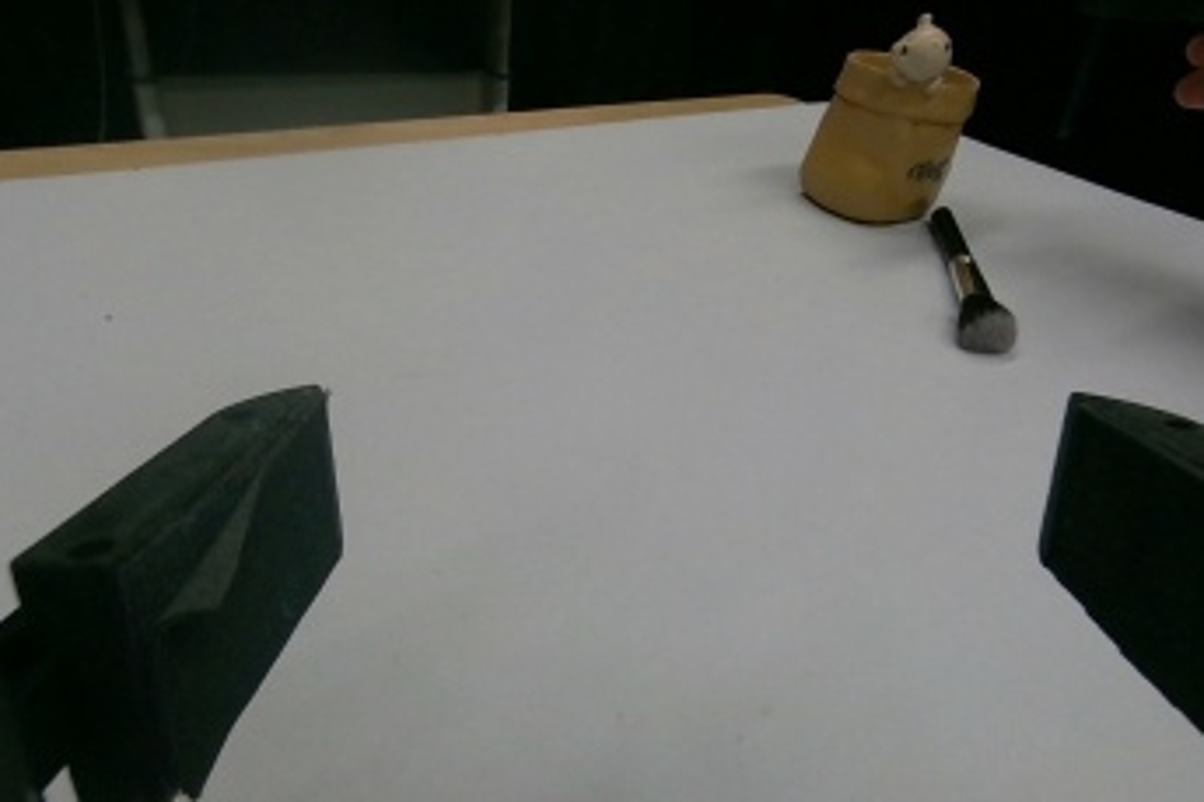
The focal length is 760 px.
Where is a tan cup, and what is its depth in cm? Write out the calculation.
Pixel: (876, 162)
Opposite edges: (854, 220), (907, 87)
Apparent span = sqrt((907 - 854)^2 + (220 - 87)^2) = 143 px
True span ≈ 7.2 cm
Depth = focal length * true span / apparent span = 760 * 7.2 / 143 = 38.3 cm
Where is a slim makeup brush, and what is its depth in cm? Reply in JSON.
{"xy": [985, 320], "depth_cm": 31.7}
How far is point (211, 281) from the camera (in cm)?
28.4
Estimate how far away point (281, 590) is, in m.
0.078
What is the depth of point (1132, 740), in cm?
17.6
